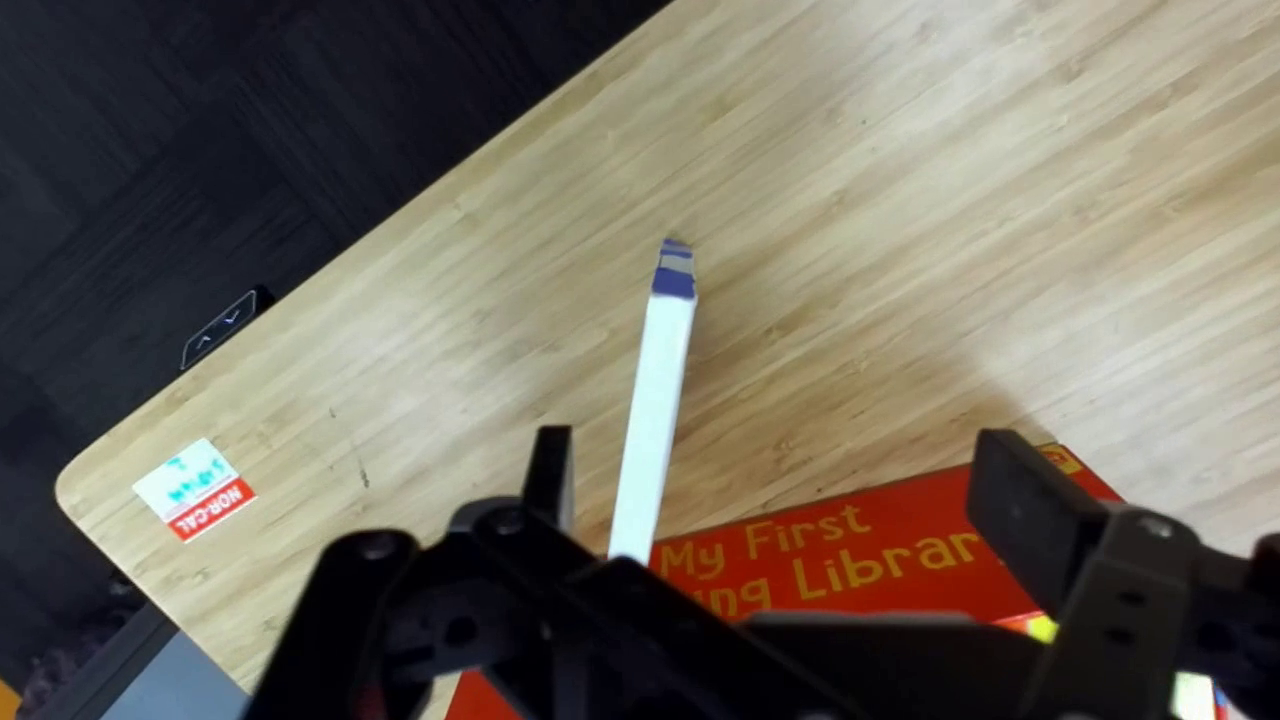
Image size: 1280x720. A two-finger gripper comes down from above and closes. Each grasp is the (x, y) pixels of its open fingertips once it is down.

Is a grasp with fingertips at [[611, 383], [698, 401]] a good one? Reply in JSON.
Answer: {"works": true}

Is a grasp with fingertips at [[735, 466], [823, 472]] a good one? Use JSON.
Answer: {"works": false, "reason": "misses"}

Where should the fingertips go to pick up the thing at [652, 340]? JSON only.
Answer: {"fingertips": [[603, 384], [706, 401]]}

